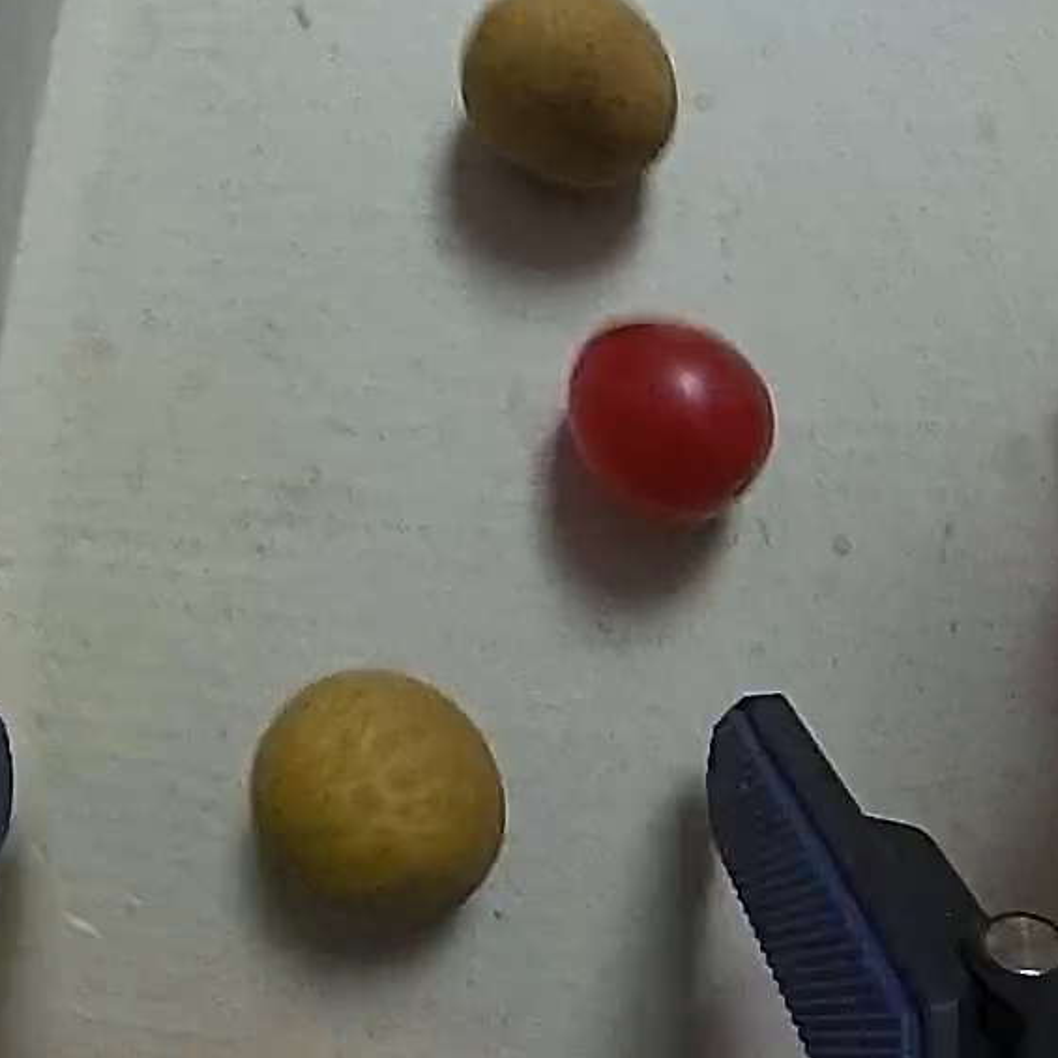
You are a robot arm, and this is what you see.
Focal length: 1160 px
Question: I'm about to grab the red tomato near (663, 405). How wide is it?
Answer: around 23 millimetres

Question: Tell me if the pale yellow round fruit near (371, 778) would slide into a 60 millimetres opening without touching the sides. True or false?
Answer: true

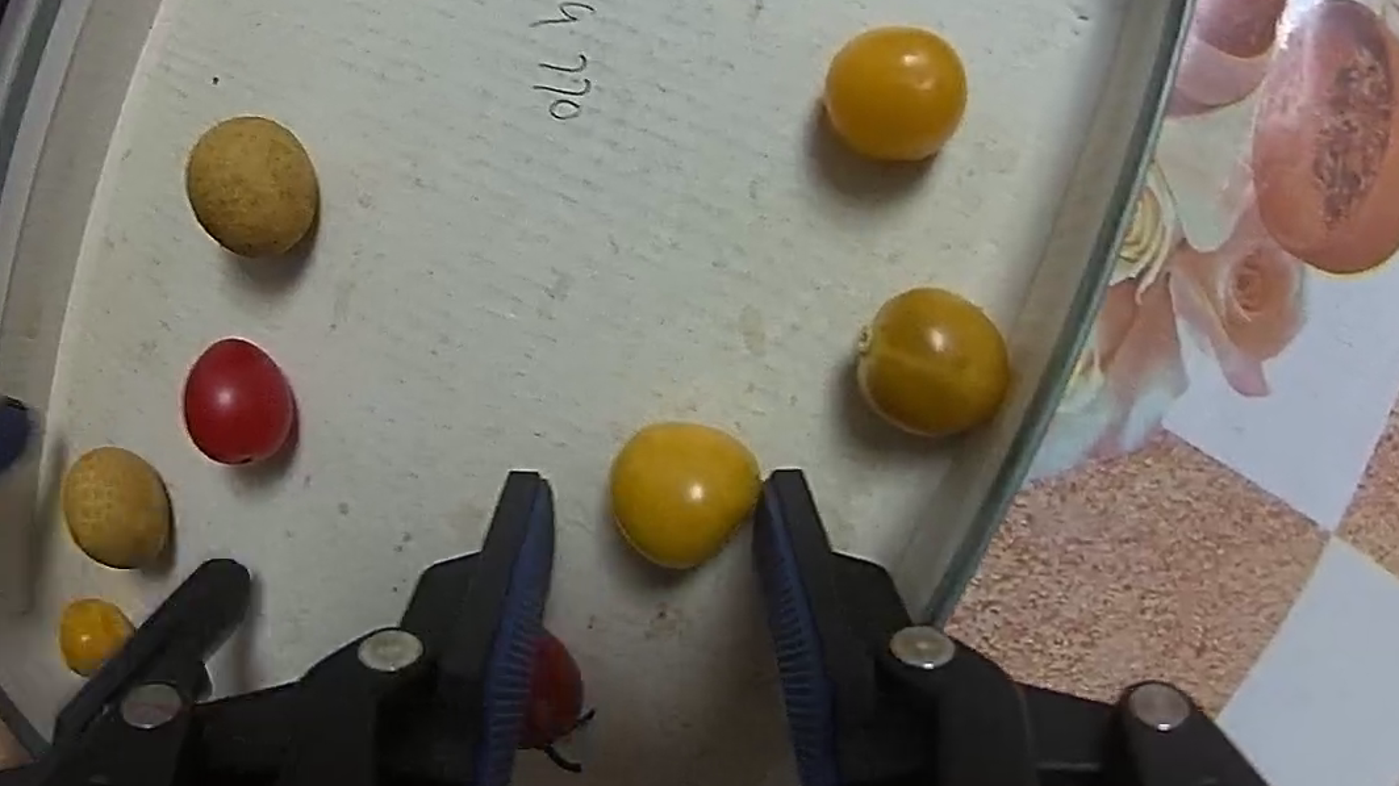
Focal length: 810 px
Question: I'm about to grab the yellow cherry tomato near (681, 479). How wide is it?
Answer: around 21 millimetres

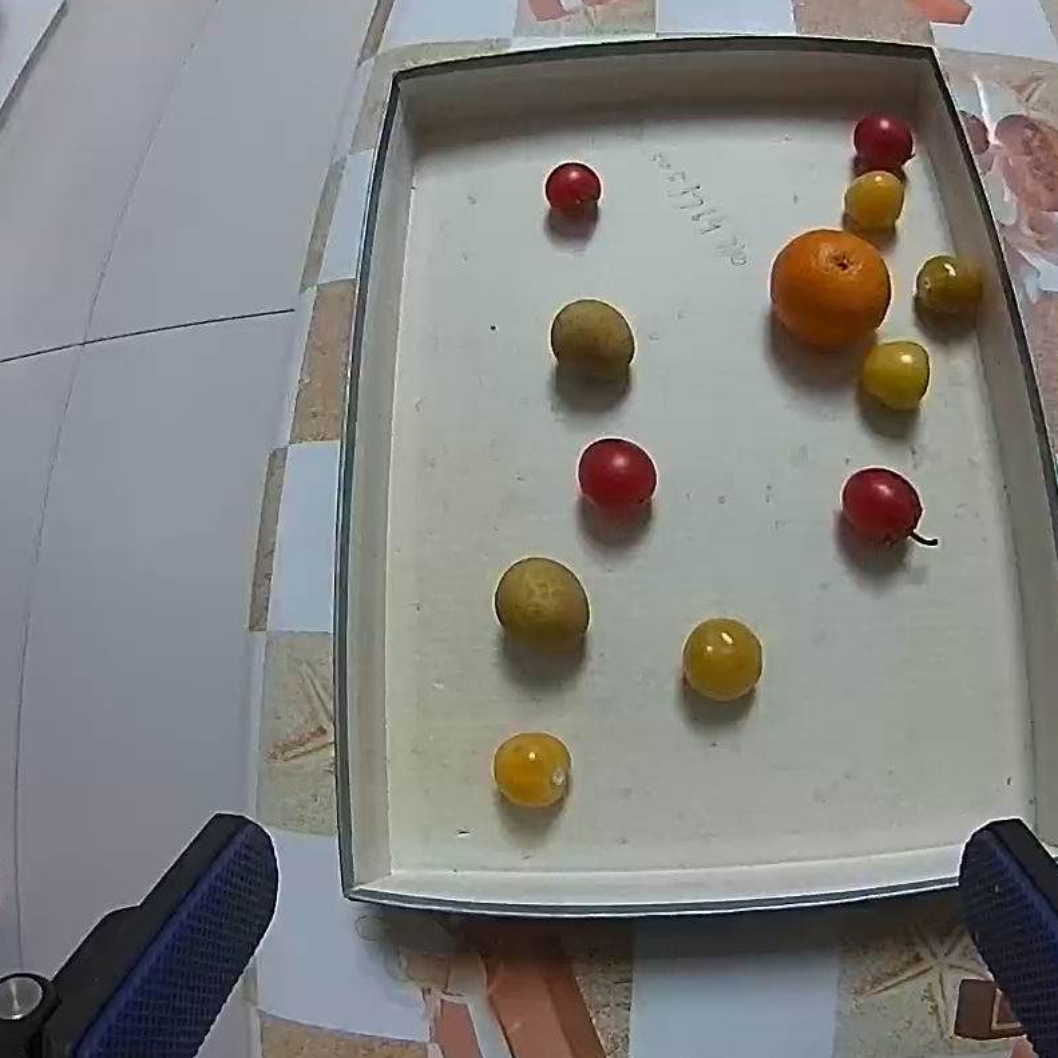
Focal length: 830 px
Question: I'm about to grab the tan round fruit near (542, 603). How wide is it?
Answer: around 26 millimetres

